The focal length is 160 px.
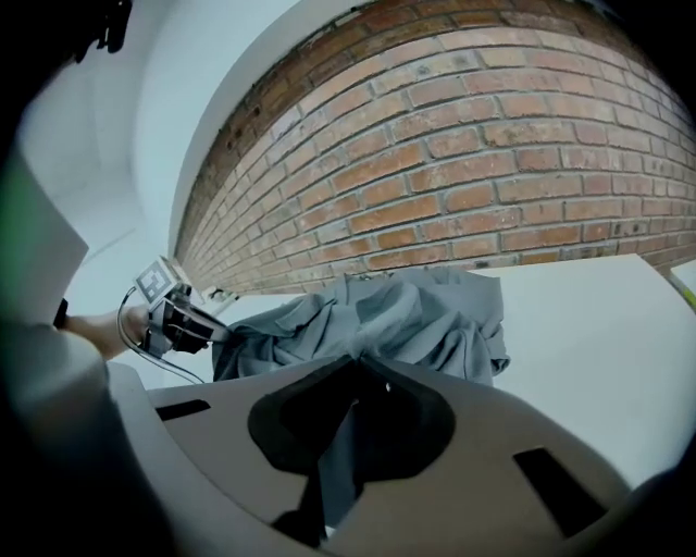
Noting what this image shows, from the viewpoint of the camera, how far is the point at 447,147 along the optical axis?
0.850ft

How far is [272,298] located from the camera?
0.662 metres

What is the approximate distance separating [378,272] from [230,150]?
2.374ft

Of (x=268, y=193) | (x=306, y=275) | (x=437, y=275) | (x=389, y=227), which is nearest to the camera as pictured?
(x=437, y=275)

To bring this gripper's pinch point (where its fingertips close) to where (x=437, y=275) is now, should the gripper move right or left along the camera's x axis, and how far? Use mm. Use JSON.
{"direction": "right", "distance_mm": 178}

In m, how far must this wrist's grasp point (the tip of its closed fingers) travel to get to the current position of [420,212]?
0.360

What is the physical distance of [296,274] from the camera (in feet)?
2.108

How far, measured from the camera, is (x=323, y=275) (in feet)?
1.923

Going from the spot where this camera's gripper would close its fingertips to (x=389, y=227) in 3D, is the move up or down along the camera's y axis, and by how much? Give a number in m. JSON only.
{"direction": "up", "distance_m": 0.182}

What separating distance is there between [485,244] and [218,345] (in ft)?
1.948

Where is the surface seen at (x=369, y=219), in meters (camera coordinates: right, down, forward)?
(0.032, -0.154, 0.413)

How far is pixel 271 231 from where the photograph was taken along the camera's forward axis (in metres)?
0.570

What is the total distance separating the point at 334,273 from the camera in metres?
0.560

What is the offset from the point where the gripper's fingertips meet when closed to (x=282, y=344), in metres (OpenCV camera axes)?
(-0.141, 0.078, 0.190)

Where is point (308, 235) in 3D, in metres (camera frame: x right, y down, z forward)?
(-0.159, -0.140, 0.516)

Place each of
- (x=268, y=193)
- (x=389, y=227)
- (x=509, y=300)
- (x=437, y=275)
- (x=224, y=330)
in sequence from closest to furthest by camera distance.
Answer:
1. (x=509, y=300)
2. (x=224, y=330)
3. (x=437, y=275)
4. (x=389, y=227)
5. (x=268, y=193)

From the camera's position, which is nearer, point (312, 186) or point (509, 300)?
point (509, 300)

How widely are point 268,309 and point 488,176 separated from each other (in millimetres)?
775

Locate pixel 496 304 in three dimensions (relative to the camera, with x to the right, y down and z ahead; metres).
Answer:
(0.212, 0.039, 0.204)

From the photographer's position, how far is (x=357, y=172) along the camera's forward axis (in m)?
0.358

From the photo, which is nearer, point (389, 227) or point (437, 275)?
point (437, 275)

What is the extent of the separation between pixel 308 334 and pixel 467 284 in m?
0.314

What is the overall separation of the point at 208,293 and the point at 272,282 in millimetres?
931

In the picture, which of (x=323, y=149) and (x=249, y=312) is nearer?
(x=323, y=149)

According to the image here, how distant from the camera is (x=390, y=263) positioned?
1.503ft

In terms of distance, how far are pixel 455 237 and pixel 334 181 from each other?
1.098 feet

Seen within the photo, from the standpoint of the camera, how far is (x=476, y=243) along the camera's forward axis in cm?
33.7
